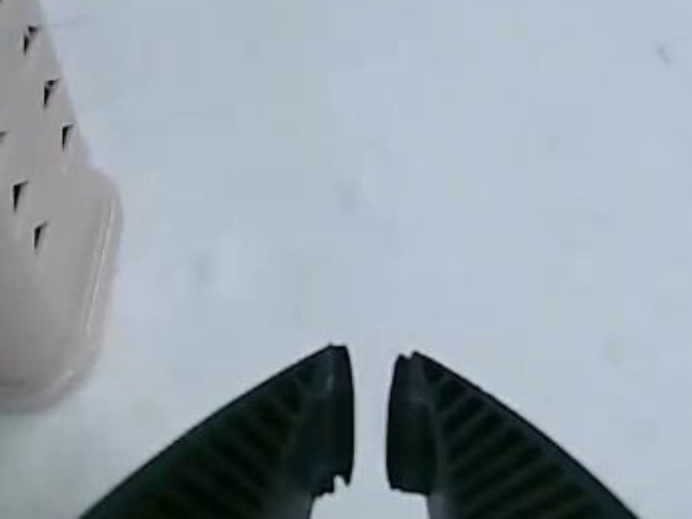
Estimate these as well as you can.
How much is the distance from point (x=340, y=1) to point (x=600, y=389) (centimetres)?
14.9

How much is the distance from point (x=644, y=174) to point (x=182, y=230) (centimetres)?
13.6

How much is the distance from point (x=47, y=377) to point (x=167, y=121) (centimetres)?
8.6

